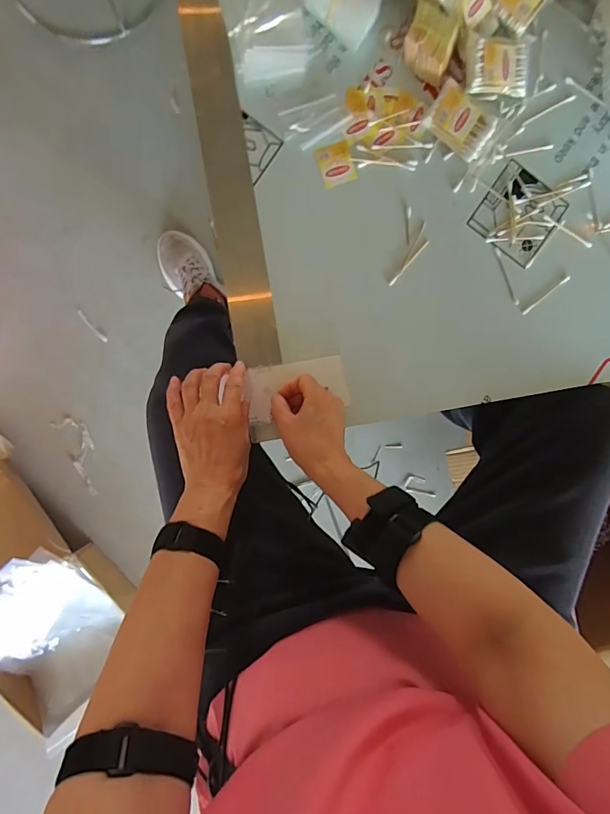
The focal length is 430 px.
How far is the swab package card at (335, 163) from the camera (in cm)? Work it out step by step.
Endpoints: (329, 145), (342, 184)
Actual size ≈ 4.8 cm
Apparent size = √((342 − 329)² + (184 − 145)²) = 41 px
Distance from the camera = focal length × actual size / apparent size = 430 × 4.8 / 41 = 50.3 cm
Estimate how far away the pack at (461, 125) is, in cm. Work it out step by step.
Endpoints: (435, 100), (485, 145)
Actual size ≈ 7.6 cm
Apparent size = √((485 − 435)² + (145 − 100)²) = 67 px
Distance from the camera = focal length × actual size / apparent size = 430 × 7.6 / 67 = 48.8 cm
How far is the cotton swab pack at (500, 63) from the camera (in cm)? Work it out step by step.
Endpoints: (494, 37), (494, 99)
Actual size ≈ 6.9 cm
Apparent size = 99 − 37 = 62 px
Distance from the camera = focal length × actual size / apparent size = 430 × 6.9 / 62 = 47.9 cm
